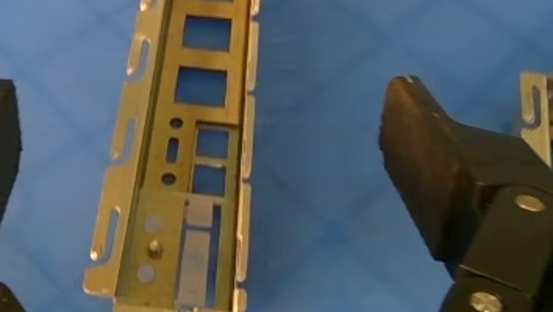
A straight line from the surface at (358,85) to the surface at (233,311) would be 9.0 centimetres long.
Measured from the camera, the closer of the surface at (2,106) and the surface at (33,234) is the surface at (2,106).
Looking through the camera, the surface at (32,81) is about 19.5 centimetres away.
The distance from the camera to the surface at (520,35) is 22.9 centimetres.
The z-distance from the camera to the surface at (233,311) is 14.7 centimetres.
Of the surface at (485,205) and the surface at (358,85), the one with the larger depth is the surface at (358,85).
Measured in 3D, the distance from the surface at (32,81) to the surface at (33,234) is 4.9 centimetres.
